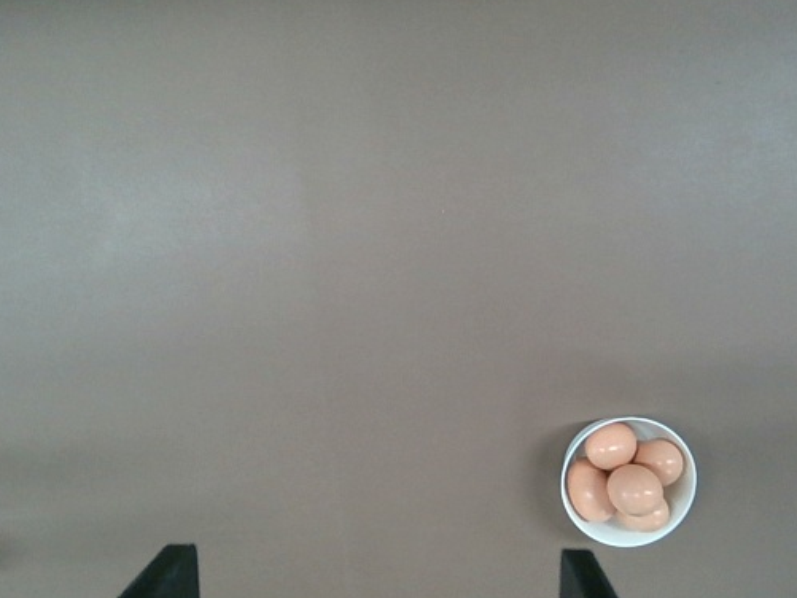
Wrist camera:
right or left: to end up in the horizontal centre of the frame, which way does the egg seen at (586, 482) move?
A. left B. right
A. left

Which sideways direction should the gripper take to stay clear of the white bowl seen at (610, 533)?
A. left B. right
A. left

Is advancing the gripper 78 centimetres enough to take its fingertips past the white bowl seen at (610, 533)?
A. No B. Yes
B. Yes

